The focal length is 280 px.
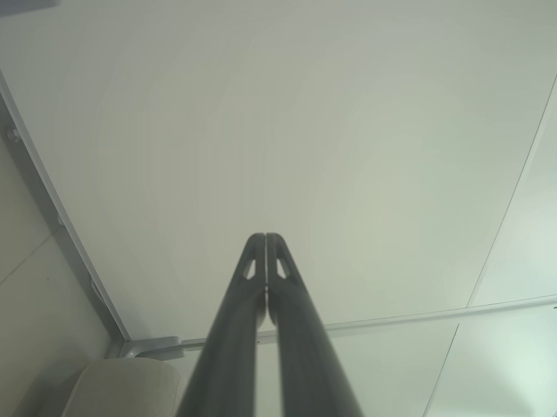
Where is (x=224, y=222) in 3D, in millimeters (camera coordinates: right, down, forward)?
(-137, 35, 714)

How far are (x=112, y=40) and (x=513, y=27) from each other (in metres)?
0.792

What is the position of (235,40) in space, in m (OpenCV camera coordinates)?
(-0.080, -0.315, 0.535)

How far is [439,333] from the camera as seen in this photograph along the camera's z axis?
1030 mm

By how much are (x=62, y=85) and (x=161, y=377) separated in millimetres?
650

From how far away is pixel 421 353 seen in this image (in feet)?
3.529

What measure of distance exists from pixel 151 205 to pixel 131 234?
99 mm

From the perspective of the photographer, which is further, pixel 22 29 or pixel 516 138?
pixel 516 138

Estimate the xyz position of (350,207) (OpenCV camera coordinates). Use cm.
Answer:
(18.6, -0.3, 74.2)

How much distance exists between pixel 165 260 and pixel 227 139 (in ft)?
1.217

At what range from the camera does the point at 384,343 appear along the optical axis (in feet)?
3.368

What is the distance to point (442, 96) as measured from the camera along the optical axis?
633 mm

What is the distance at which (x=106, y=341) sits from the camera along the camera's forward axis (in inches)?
36.14

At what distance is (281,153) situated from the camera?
2.131 ft

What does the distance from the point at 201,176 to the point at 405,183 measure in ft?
1.665

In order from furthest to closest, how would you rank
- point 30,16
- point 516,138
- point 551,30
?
point 516,138 > point 551,30 > point 30,16

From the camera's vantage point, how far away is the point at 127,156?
1.993 ft

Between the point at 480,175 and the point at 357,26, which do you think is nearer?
the point at 357,26

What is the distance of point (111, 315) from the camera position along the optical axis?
0.820 m

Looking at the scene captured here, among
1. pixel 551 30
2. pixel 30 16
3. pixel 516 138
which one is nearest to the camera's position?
pixel 30 16

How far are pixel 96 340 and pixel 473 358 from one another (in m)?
1.409

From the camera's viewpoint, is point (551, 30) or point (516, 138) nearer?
point (551, 30)

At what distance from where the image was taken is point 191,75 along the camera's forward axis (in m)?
0.552
